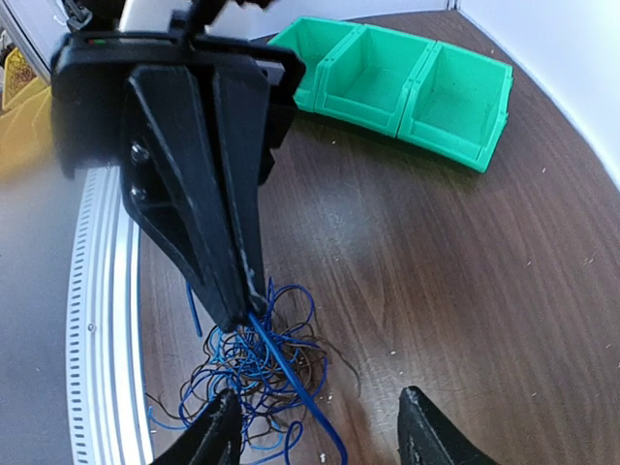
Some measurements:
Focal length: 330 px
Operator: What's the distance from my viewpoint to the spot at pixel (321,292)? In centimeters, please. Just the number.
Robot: 34.2
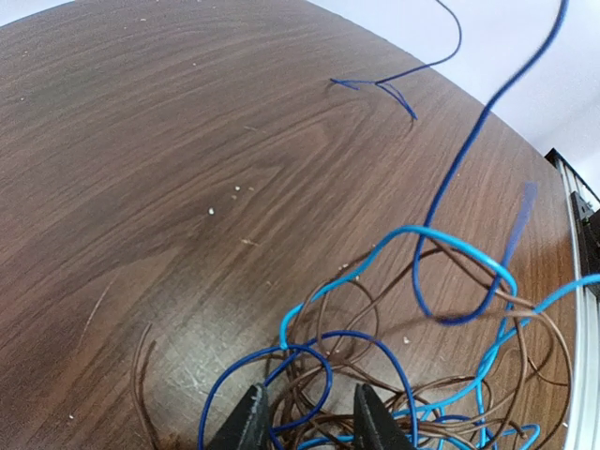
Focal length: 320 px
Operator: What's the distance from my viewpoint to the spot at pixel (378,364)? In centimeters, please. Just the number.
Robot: 13.7
